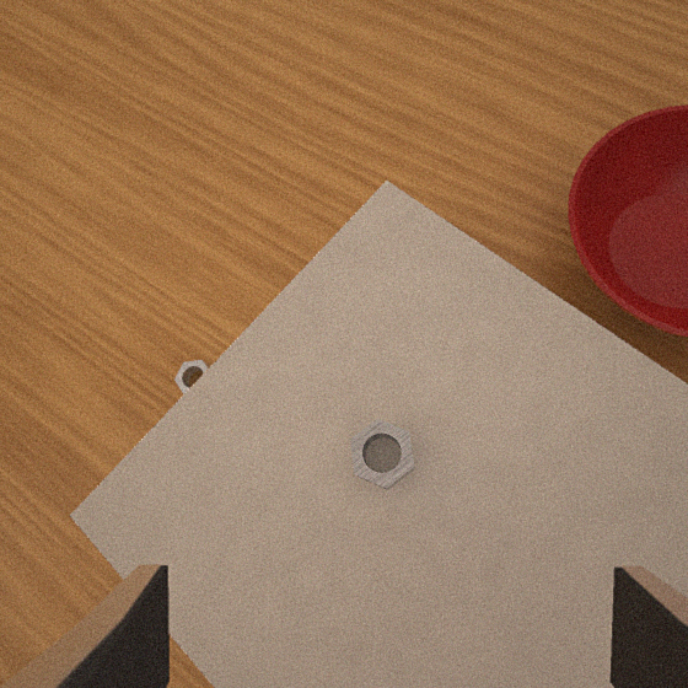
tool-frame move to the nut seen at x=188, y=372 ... Left: 0.099 metres, up: 0.025 metres, forward: 0.216 metres.
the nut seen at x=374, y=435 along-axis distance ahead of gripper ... 0.132 metres.
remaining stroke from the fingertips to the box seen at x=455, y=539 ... 0.123 metres.
